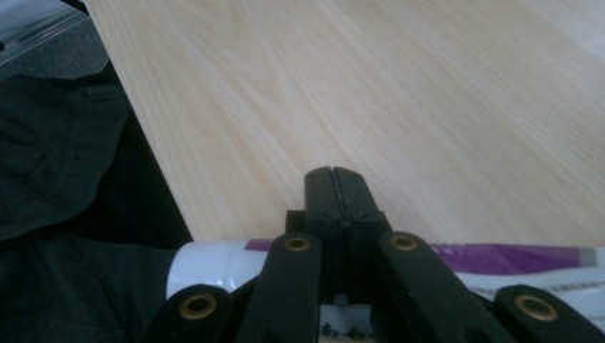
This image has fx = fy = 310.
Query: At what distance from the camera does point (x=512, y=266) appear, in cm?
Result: That's 8.8 cm.
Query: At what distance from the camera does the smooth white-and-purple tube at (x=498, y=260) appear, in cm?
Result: That's 9.0 cm.
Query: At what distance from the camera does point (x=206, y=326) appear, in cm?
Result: That's 5.1 cm.
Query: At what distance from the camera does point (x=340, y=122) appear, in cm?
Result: That's 14.4 cm.
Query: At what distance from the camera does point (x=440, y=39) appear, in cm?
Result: That's 15.3 cm.
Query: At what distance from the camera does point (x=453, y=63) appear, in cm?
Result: That's 14.7 cm.
